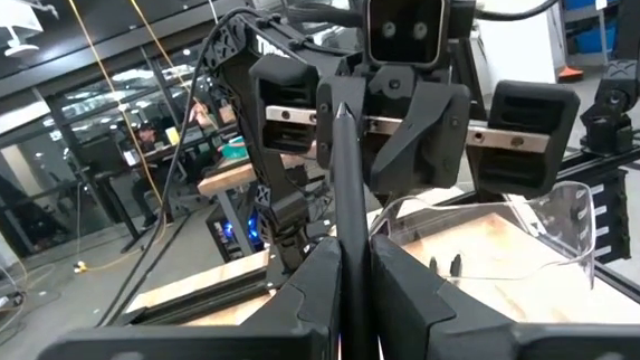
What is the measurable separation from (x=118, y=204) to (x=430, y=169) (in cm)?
486.2

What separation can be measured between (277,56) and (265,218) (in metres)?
0.404

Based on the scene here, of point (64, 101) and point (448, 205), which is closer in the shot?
point (448, 205)

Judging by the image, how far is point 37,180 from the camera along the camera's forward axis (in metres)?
4.322

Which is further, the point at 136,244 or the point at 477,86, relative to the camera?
the point at 136,244

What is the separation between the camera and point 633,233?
1669 mm

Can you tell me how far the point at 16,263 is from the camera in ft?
14.431

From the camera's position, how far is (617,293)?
0.393 m

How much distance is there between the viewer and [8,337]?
9.907 feet

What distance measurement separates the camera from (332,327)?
6.8 centimetres

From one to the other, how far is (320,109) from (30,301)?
4.762 m

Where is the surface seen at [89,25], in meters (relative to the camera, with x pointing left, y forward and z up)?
(2.532, 3.985, 1.701)

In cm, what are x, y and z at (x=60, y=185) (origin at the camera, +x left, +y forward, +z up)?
(314.6, 434.5, -6.2)

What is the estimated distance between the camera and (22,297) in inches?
148.81

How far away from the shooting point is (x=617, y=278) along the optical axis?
0.411m

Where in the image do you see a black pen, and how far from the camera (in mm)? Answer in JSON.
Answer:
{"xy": [343, 177], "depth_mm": 120}

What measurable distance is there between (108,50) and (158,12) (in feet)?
2.307

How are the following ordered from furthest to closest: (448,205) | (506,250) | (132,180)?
(132,180), (448,205), (506,250)
